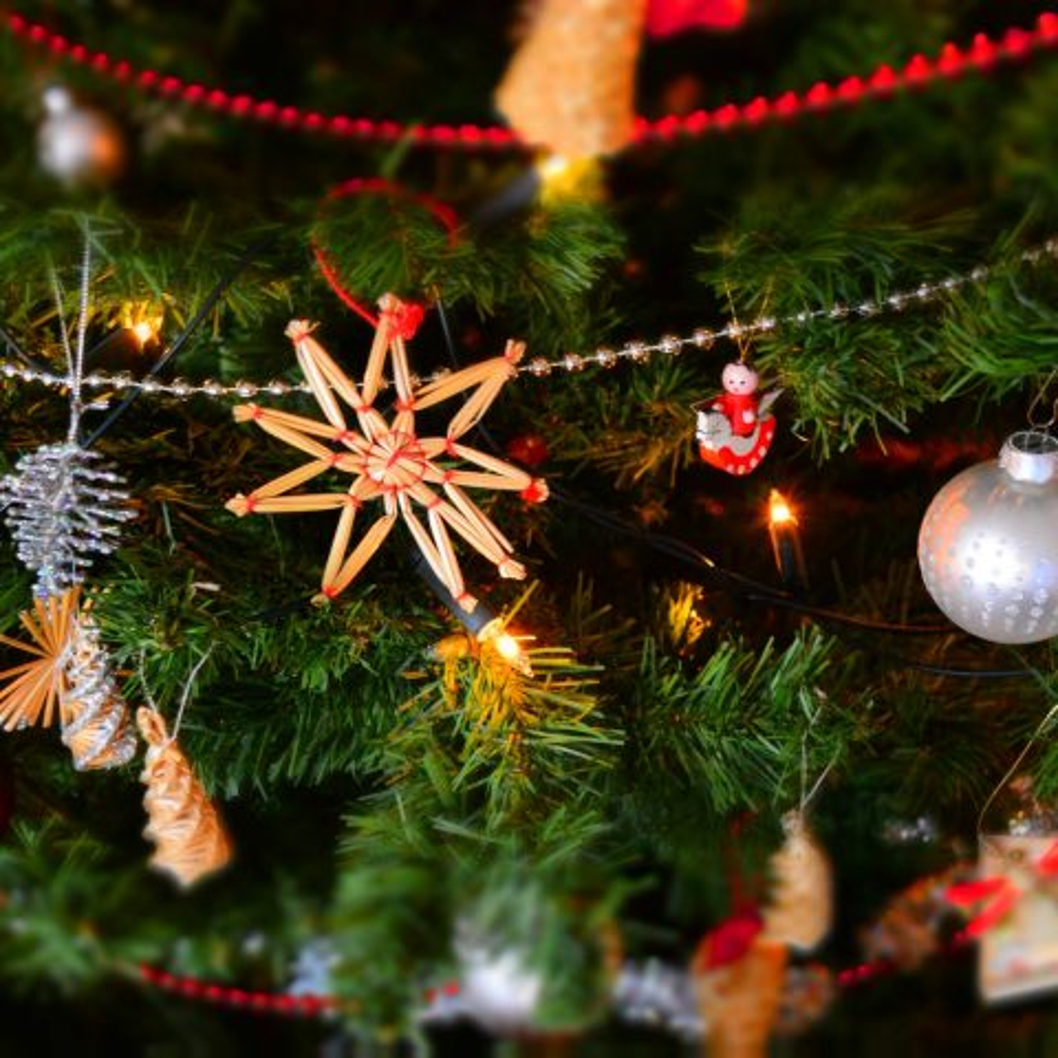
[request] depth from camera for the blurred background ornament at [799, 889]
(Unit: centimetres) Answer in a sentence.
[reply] From where the picture was taken, the blurred background ornament at [799, 889] is about 57.0 centimetres away.
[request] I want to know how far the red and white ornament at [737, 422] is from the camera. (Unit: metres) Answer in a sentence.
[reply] The z-distance from the camera to the red and white ornament at [737, 422] is 0.629 metres.
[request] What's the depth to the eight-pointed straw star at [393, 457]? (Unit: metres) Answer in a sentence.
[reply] The camera is separated from the eight-pointed straw star at [393, 457] by 0.614 metres.
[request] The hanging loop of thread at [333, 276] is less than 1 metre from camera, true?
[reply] Yes
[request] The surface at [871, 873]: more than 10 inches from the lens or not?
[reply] Yes
